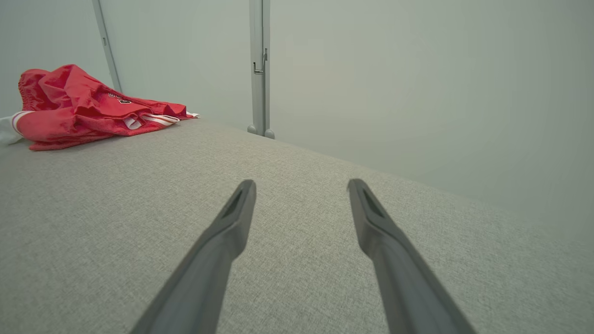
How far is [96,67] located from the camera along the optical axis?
1124 mm

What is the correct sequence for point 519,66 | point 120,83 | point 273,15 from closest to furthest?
point 519,66, point 273,15, point 120,83

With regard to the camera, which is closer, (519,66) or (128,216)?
(128,216)

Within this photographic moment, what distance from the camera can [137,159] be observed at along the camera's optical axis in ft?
1.017

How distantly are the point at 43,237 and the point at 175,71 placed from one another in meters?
0.917

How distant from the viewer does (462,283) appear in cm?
17.8

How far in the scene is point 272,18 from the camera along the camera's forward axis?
0.656 meters

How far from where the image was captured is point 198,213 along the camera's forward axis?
0.224 m

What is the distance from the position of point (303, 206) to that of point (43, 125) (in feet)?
1.255

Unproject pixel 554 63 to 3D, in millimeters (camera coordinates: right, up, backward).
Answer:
(455, 183, -397)

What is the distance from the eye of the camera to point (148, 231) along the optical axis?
0.657ft

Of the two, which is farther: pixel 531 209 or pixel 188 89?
pixel 188 89

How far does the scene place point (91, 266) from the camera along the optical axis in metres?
0.171

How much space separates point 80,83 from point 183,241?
370 millimetres

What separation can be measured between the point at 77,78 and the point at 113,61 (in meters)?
1.060

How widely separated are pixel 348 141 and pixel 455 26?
0.343 meters

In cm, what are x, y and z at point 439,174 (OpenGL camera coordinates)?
(34.6, -1.9, -57.5)

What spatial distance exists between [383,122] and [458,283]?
479 mm

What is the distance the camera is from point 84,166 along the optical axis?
0.944 ft

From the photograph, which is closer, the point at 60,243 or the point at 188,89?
the point at 60,243

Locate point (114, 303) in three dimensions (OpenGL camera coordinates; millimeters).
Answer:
(-121, -90, -149)

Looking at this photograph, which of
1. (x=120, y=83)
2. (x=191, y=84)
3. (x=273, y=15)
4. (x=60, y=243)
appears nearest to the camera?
(x=60, y=243)

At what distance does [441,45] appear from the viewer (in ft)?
1.577
